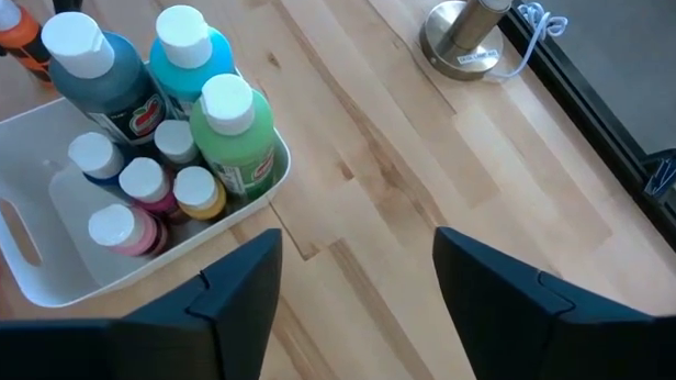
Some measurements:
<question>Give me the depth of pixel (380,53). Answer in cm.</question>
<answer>~40.9 cm</answer>
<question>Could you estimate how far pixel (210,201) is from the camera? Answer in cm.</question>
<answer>~23.9 cm</answer>
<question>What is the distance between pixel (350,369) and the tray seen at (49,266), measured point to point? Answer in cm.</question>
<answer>~25.2 cm</answer>
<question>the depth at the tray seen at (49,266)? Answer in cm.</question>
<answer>~25.6 cm</answer>
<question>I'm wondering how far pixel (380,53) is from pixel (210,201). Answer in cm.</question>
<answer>~27.2 cm</answer>
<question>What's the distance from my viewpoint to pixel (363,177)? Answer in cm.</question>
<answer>~36.7 cm</answer>
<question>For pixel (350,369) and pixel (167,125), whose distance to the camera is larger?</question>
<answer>pixel (350,369)</answer>
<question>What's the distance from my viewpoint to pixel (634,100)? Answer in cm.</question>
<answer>~158.6 cm</answer>
